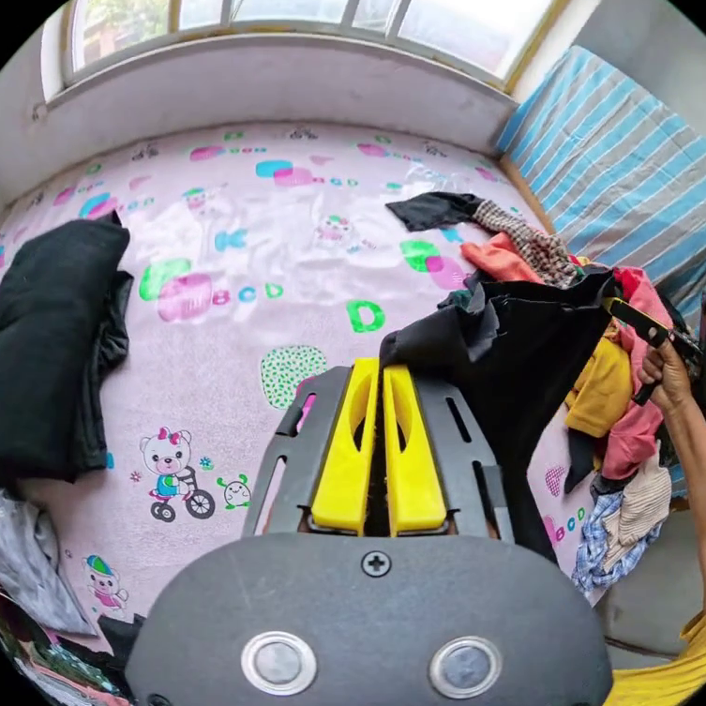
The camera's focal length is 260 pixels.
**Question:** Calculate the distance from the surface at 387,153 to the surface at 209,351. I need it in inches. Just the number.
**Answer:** 47.2

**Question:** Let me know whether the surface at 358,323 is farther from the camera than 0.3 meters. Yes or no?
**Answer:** Yes.

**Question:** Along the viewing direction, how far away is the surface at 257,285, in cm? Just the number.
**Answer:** 61.9

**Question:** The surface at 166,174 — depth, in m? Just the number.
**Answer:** 0.751

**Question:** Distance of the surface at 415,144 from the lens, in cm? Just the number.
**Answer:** 120.0

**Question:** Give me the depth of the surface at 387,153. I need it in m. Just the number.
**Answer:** 1.067

